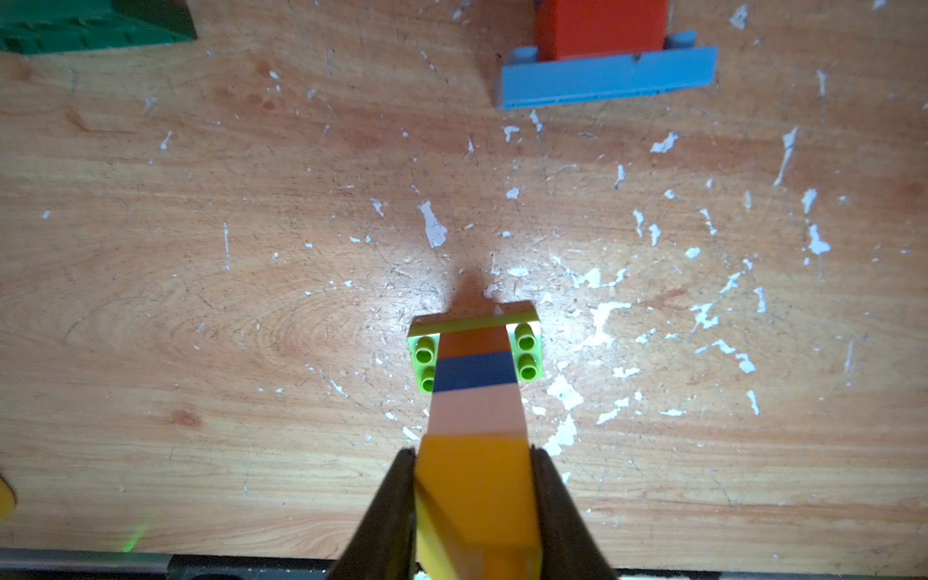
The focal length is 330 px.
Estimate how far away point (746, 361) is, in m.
0.17
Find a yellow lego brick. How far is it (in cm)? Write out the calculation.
Location: (471, 470)
Edge pixels: (419, 490), (534, 493)
Span in pixels = sqrt((534 - 419)**2 + (493 - 490)**2) = 115 px
Physical span ~ 2.6 cm
Distance = focal length * physical span / span in pixels = 330 * 2.6 / 115 = 7.5 cm
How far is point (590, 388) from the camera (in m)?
0.18
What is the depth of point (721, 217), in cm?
14.5
